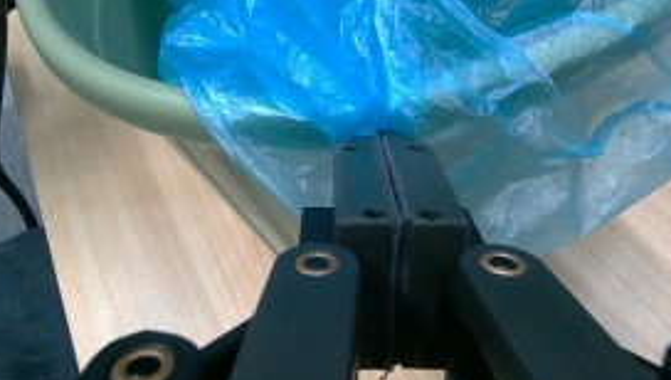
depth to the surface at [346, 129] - 4.7 inches
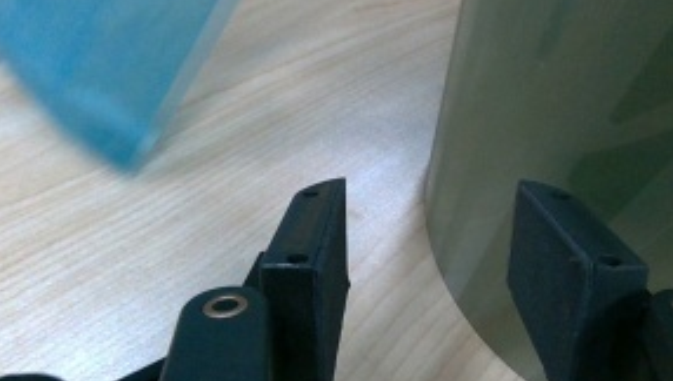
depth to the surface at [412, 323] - 6.8 inches
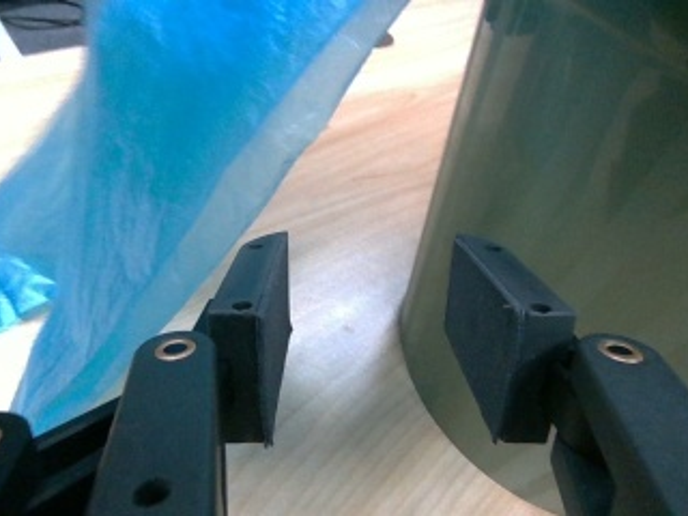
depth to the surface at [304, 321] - 9.3 inches
